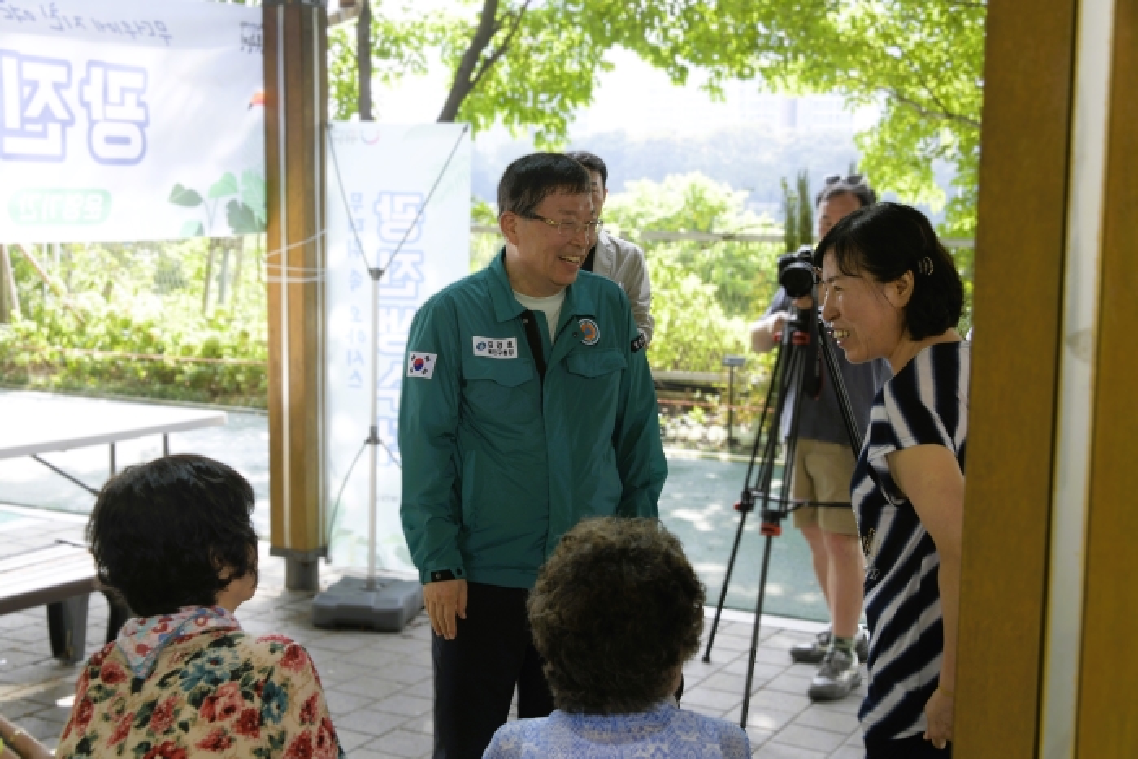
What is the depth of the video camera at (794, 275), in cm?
378.5
